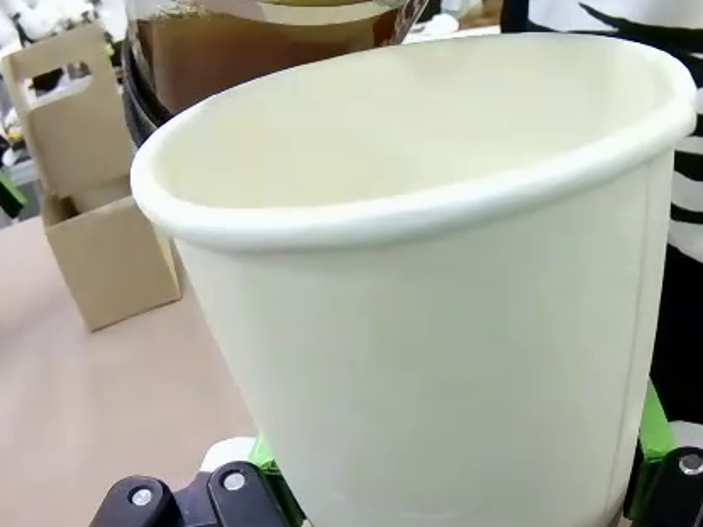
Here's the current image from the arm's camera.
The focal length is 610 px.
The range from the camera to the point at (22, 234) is twenty-nine inches.
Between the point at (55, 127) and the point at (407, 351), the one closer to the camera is the point at (407, 351).
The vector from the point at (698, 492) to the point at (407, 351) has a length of two inches.
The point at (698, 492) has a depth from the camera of three inches.
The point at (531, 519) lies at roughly three inches from the camera.
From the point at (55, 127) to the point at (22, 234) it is thirteen inches.
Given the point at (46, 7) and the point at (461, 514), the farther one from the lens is the point at (46, 7).
